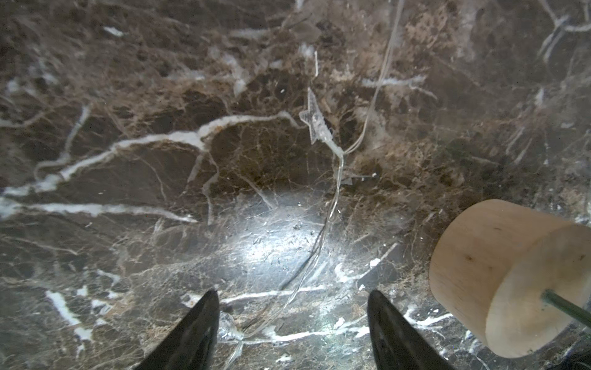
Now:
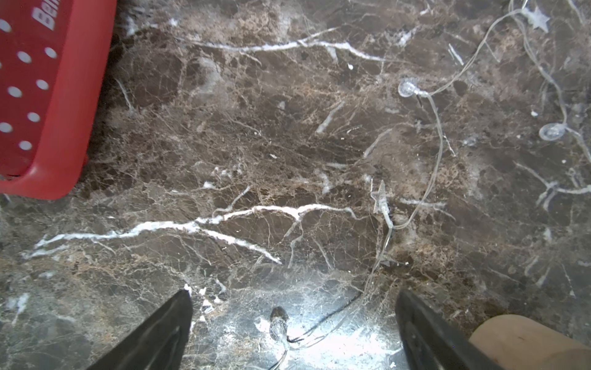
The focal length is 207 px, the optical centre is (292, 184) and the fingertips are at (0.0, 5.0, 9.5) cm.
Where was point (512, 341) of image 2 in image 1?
[488, 234]
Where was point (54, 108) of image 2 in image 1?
out of view
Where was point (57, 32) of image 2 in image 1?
out of view
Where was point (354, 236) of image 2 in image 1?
[299, 155]
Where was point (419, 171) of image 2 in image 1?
[389, 26]
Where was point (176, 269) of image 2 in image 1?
[15, 276]
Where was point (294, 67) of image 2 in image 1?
out of view
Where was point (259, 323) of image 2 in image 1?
[188, 300]
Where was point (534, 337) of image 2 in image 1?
[511, 225]
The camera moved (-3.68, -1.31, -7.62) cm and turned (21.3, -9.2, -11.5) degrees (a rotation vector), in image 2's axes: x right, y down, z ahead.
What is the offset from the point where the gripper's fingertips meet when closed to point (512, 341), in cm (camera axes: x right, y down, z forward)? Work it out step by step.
Match in image 1: (488, 234)
Lens distortion: small
With the camera's turn undone = (488, 234) rotated by (-21.3, 9.2, 11.5) degrees = (602, 421)
Shift in x = 602 - 512 = 90 px
Pixels from centre = 602 - 292 = 310 px
Depth = (focal length * move right - pixels from centre * move ahead) / shift = (207 * (-3.68) - 310 * (-7.62)) / 90 = (-761.76 - (-2362.2)) / 90 = 1600.44 / 90 = 17.8 cm
Right of the camera: about 19.0 cm
Down from the camera: about 12.6 cm
From the fingertips = (right, down, depth) - fingertips = (19.0, 12.6, 17.8) - (0.0, 5.0, 9.5) = (19.0, 7.6, 8.3) cm
If I closed now, would that point be between the fingertips? no
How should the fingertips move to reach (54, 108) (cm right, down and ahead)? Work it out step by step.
Match in image 1: out of view, so can't triangulate
Depth: about 16.1 cm
Right of the camera: about -18.6 cm
Down from the camera: about -5.6 cm
From the fingertips = (right, down, depth) - fingertips = (-18.6, -5.6, 16.1) - (0.0, 5.0, 9.5) = (-18.6, -10.6, 6.6) cm
If I closed now, would that point be between the fingertips? no
